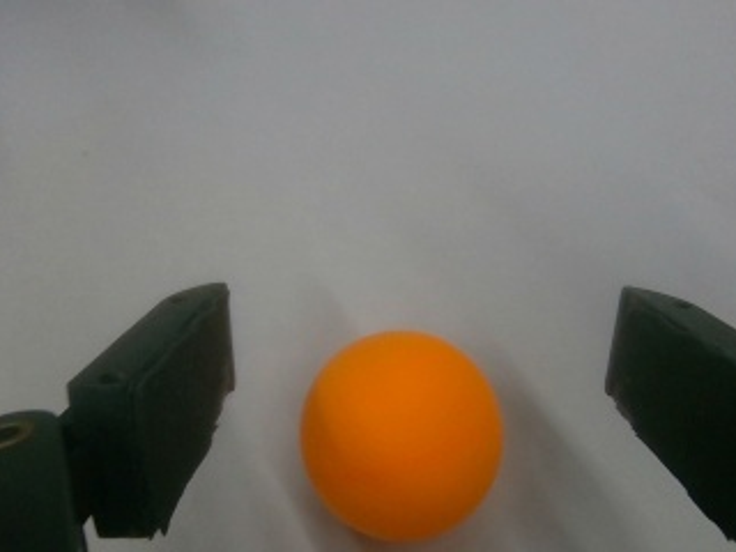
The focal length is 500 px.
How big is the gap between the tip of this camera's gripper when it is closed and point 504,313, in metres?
0.039

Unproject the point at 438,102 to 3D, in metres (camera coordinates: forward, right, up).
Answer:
(0.182, 0.026, 0.063)

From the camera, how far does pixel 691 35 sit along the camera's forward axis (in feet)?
0.656

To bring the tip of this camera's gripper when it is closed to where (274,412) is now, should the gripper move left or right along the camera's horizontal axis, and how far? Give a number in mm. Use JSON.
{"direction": "left", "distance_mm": 34}

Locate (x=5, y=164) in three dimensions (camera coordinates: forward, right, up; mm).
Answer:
(170, -123, 38)

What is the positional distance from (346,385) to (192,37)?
0.174m

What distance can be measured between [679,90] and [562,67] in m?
0.043

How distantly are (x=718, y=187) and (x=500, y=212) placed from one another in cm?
7.3

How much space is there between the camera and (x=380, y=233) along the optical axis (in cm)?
15.3

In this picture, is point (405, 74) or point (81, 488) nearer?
point (81, 488)

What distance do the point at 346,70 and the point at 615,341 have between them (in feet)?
0.473

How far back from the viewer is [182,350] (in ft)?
0.251

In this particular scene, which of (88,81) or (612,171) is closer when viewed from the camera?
(612,171)

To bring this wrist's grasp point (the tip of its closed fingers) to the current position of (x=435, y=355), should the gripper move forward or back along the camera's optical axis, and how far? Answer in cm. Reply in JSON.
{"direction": "back", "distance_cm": 1.8}

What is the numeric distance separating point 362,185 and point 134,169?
0.253ft

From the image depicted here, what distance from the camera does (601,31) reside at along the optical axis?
0.662 ft

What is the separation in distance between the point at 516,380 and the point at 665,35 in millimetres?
166

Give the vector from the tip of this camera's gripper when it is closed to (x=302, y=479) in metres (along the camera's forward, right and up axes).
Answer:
(0.006, -0.026, -0.040)

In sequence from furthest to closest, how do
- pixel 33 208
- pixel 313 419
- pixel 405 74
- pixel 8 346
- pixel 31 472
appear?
pixel 405 74, pixel 33 208, pixel 8 346, pixel 313 419, pixel 31 472

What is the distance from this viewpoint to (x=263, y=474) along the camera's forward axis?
4.69 inches

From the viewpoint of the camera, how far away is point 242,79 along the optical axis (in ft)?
0.622

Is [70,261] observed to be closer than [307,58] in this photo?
Yes

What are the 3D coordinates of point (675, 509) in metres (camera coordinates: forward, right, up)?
(0.114, 0.071, -0.054)

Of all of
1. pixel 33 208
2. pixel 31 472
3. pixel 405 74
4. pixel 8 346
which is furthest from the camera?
pixel 405 74

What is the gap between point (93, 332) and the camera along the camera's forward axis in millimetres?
138

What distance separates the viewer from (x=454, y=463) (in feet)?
0.283

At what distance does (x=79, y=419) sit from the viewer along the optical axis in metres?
0.063
